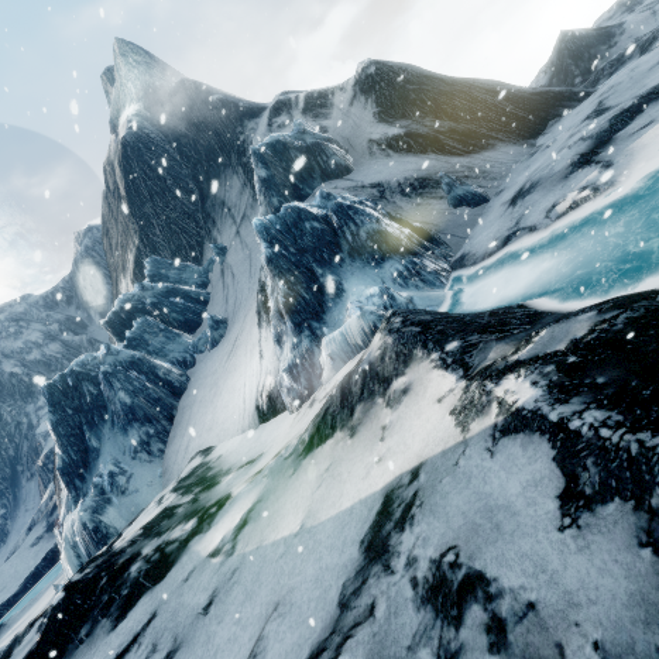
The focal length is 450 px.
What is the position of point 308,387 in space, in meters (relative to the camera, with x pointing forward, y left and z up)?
(13.98, 0.58, -1.67)

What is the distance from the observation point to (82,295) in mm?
73136

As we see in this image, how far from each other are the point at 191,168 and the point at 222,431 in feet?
91.7

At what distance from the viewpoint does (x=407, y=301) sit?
13.1m

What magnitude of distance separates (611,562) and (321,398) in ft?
29.8

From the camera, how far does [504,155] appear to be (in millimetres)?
20029

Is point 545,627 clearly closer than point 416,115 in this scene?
Yes

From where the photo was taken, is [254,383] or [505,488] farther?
[254,383]

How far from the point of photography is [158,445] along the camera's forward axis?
21224 mm

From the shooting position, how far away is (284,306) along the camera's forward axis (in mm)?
15969

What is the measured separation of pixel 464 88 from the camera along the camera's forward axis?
79.6ft

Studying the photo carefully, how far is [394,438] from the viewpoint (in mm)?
6706

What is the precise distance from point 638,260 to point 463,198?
12158 millimetres

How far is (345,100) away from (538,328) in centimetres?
2727

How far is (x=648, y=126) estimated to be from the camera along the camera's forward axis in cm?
1060

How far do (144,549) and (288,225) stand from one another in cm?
1192

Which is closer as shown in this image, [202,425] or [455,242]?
[455,242]

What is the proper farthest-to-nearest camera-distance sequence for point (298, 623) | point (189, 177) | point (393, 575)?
1. point (189, 177)
2. point (298, 623)
3. point (393, 575)

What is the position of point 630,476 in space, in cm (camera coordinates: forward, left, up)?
(280, -192, -92)

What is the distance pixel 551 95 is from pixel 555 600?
27.8 meters

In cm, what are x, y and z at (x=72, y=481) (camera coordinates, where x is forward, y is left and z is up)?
(2238, 1149, -674)

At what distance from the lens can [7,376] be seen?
6260cm

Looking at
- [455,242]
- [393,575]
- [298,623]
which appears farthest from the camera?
[455,242]
